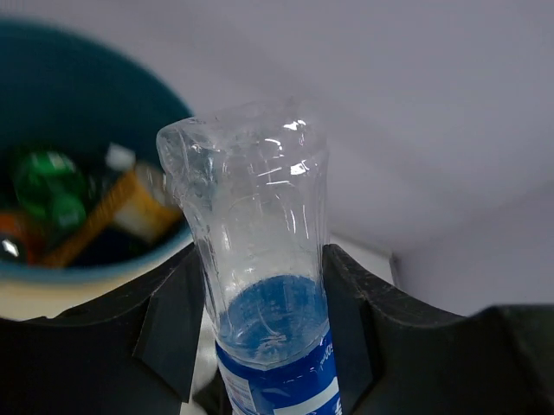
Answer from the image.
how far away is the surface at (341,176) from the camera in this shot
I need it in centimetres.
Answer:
76 centimetres.
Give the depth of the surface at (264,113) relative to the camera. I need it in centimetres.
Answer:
Estimated at 52 centimetres.
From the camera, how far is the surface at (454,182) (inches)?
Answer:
It's 31 inches away.
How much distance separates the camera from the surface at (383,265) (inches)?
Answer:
I'd say 38 inches.
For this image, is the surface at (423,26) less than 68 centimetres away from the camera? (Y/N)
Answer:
Y
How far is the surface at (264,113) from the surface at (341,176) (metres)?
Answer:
The distance is about 0.30 metres.
